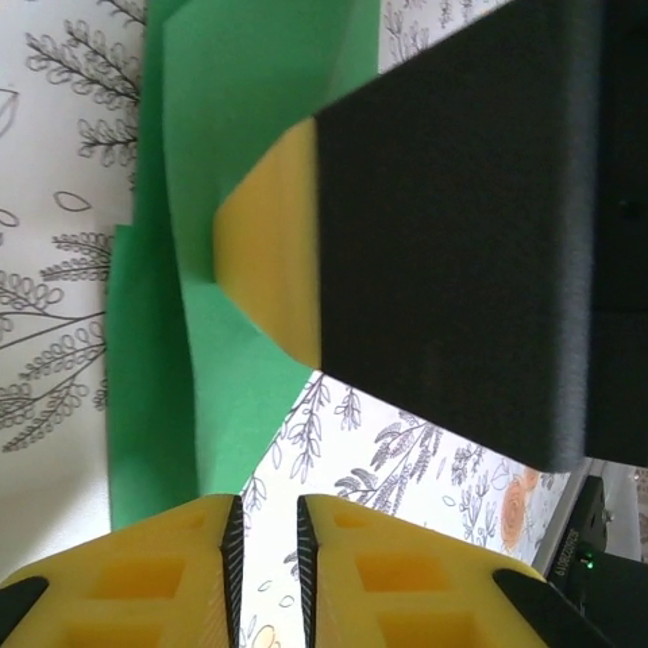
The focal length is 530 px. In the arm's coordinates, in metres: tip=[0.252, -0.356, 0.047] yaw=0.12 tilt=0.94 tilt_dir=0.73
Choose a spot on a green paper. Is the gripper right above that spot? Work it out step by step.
Green paper: at (249, 66)
Where the gripper would land: (162, 485)
Offset right in the image ≈ 0.023 m
Offset up in the image ≈ 0.101 m
Image right, in the arm's axes = (cos(yaw), sin(yaw)) = (cos(0.12), sin(0.12)) = (0.993, 0.120)
Image up, in the arm's axes = (-sin(yaw), cos(yaw)) = (-0.120, 0.993)
Move = offset right × image right + offset up × image up = 0.023 × (0.993, 0.120) + 0.101 × (-0.120, 0.993) = (0.011, 0.103) m
New position = tip + move = (0.252, -0.356) + (0.011, 0.103) = (0.263, -0.253) m
Length of the move = √(0.011² + 0.103²) = 0.104 m
Lined up (within 0.02 m)? 0.104 ≥ 0.02, so no
